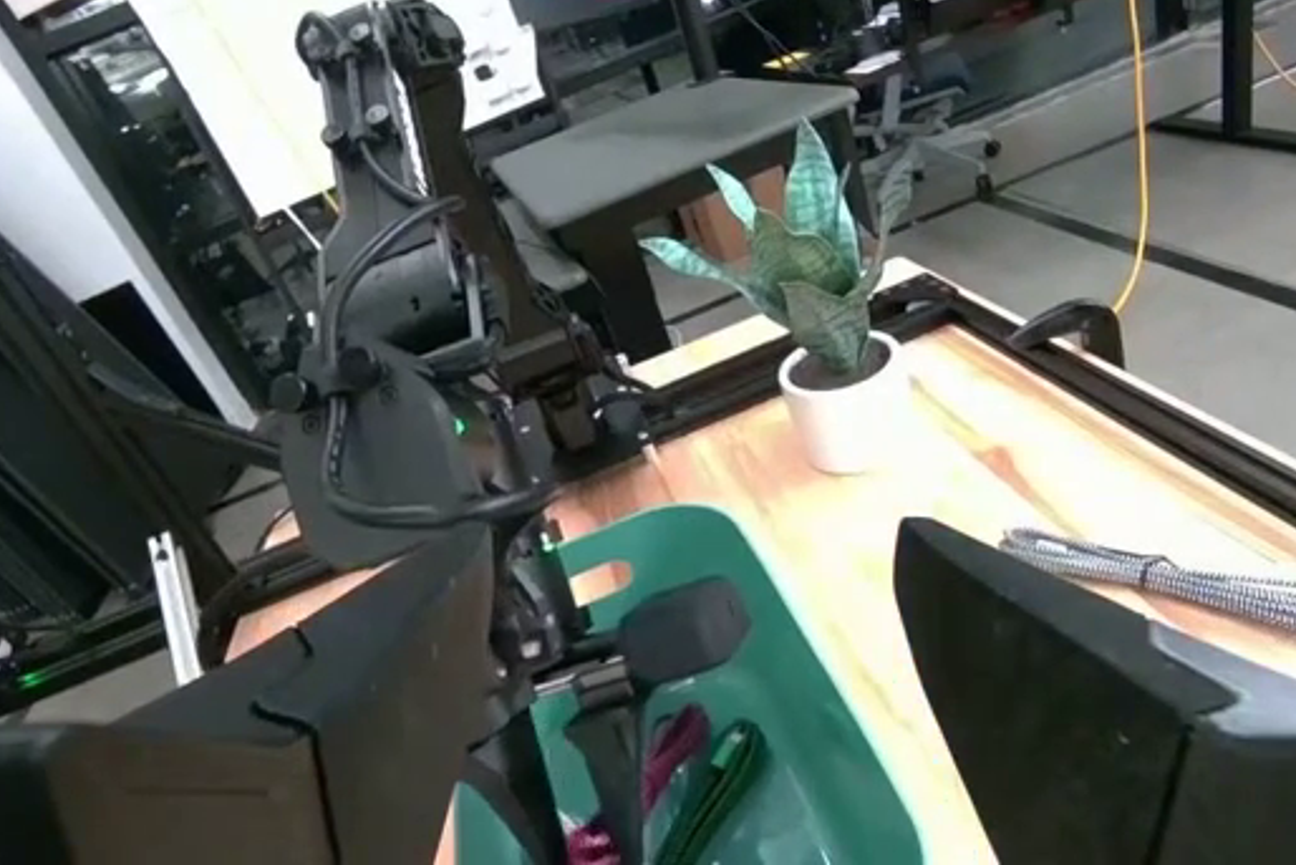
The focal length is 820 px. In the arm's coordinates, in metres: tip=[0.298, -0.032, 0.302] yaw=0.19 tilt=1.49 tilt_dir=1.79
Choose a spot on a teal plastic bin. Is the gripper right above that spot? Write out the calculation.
Teal plastic bin: at (820, 815)
Spot straight below the gripper: below the image
Gap right in the image ≈ -0.014 m
Gap up in the image ≈ 0.186 m
Image right, in the arm's axes = (cos(yaw), sin(yaw)) = (cos(0.19), sin(0.19)) = (0.982, 0.189)
Image up, in the arm's axes = (-sin(yaw), cos(yaw)) = (-0.189, 0.982)
Move = gap right · image right + gap up · image up = -0.014 · (0.982, 0.189) + 0.186 · (-0.189, 0.982) = (-0.049, 0.180) m
New position = tip + move = (0.298, -0.032) + (-0.049, 0.180) = (0.249, 0.148) m
Length of the move = √((-0.049)² + 0.180²) = 0.187 m
Lined up (within 0.02 m)? 0.187 ≥ 0.02, so no
